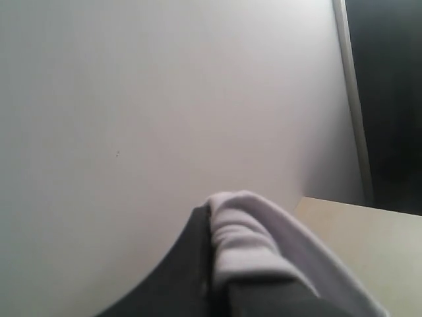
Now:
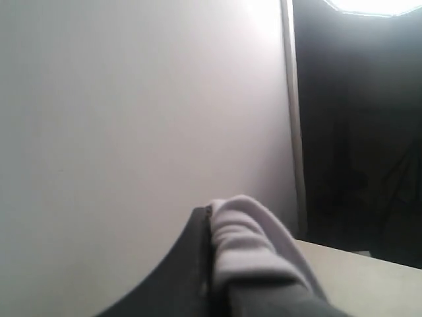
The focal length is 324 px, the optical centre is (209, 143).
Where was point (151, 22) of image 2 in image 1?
out of view
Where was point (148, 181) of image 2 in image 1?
[202, 158]
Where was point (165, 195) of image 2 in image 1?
[220, 172]
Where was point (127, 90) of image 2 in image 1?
[171, 66]
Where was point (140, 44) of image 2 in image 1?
[179, 16]
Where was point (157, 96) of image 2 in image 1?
[201, 69]
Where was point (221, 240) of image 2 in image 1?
on the gripper
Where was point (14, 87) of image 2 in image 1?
[61, 76]
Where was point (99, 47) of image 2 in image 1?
[138, 24]
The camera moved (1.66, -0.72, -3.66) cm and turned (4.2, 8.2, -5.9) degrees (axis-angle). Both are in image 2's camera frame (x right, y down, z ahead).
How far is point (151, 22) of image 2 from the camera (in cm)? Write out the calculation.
Match in image 1: out of view, so can't triangulate
Depth by eye ~ 77.2 cm
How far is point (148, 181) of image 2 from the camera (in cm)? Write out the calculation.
Match in image 1: (202, 158)
Lens distortion: small
Without the rotation = (202, 158) rotated by (-4.2, -8.2, 5.9) degrees = (152, 179)
Disparity in x = 152 - 148 = 4 px, too small to triangulate
Depth by eye ~ 77.5 cm
